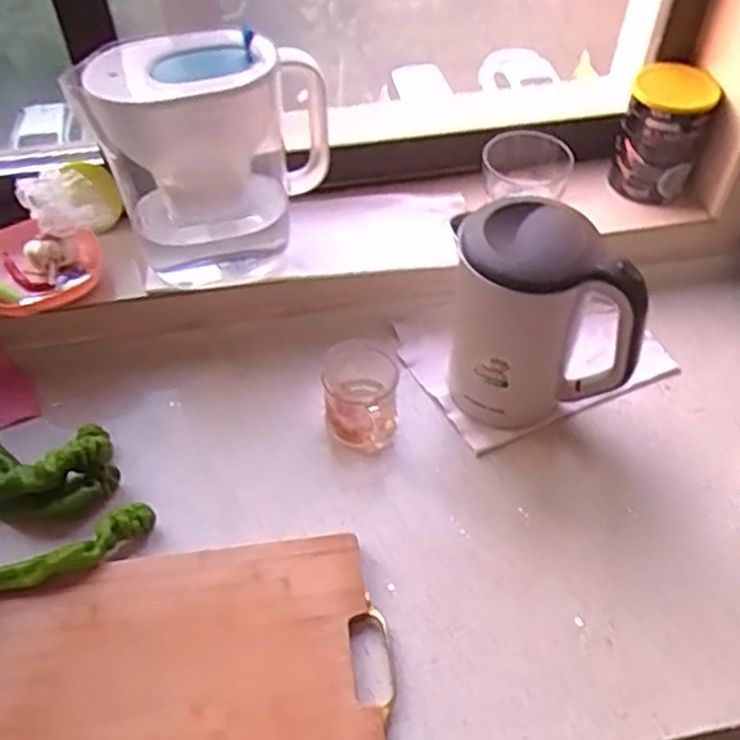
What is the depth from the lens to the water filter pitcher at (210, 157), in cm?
86.1
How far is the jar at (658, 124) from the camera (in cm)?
98.1
